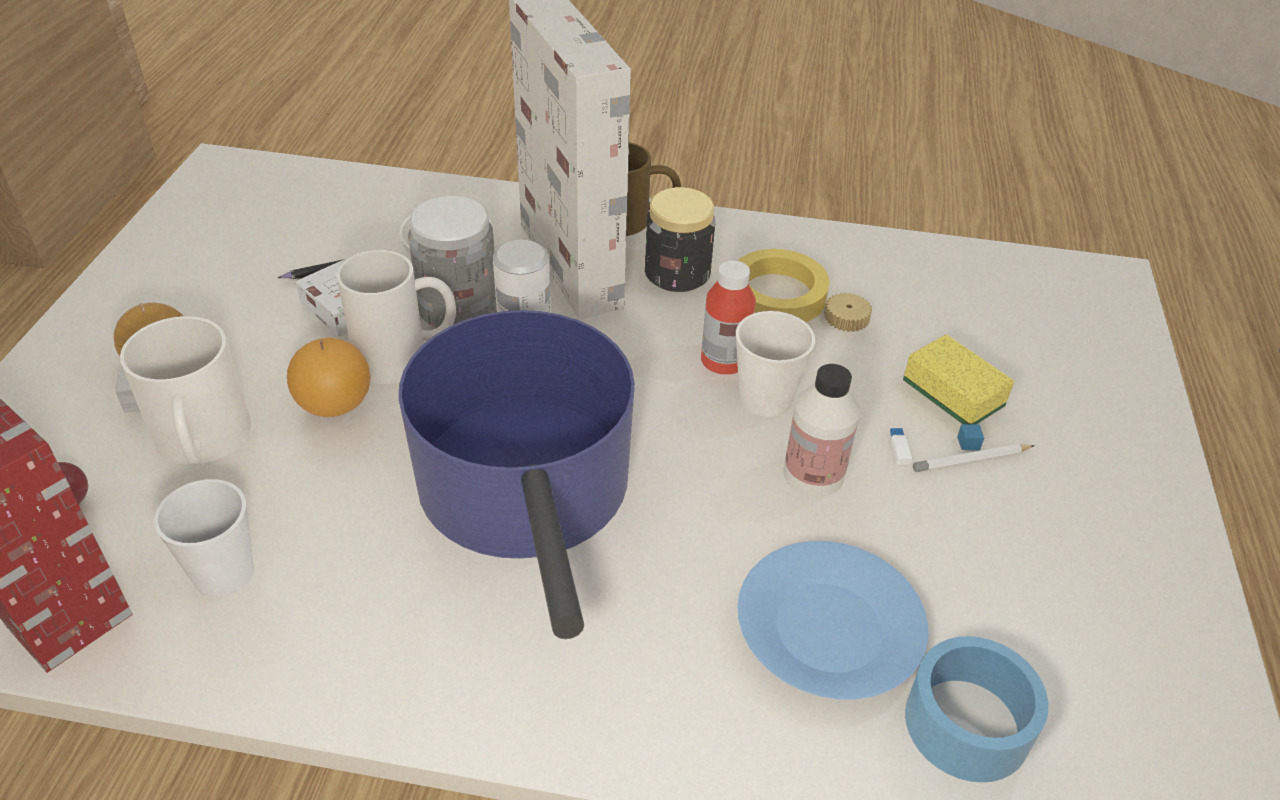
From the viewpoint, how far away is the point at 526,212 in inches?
49.26

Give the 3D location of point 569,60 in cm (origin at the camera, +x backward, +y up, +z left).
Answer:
(-99.5, 31.3, 6.5)

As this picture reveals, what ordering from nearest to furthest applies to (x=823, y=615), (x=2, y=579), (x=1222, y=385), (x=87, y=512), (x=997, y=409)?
(x=2, y=579) → (x=823, y=615) → (x=87, y=512) → (x=997, y=409) → (x=1222, y=385)

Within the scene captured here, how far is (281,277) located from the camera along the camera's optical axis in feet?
3.919

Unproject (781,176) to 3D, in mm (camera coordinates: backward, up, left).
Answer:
(-2691, 556, -352)

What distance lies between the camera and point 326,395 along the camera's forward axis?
100.2 centimetres

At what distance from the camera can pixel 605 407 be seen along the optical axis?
1.021 m

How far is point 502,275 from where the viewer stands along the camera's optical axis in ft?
3.332

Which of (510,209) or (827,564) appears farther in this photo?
(510,209)

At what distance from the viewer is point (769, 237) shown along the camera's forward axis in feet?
4.228

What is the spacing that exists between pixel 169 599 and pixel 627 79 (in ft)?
1.976

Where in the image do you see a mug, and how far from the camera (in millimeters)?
(189, 399), 946 millimeters

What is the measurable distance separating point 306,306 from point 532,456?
336 millimetres

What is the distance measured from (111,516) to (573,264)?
49.8 cm

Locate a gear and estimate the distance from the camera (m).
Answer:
[848,312], 1.165 m

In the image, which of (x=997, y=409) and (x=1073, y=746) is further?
(x=997, y=409)

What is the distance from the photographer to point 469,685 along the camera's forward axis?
83.9 centimetres

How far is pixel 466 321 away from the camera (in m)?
0.979

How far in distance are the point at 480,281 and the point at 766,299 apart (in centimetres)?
30.5
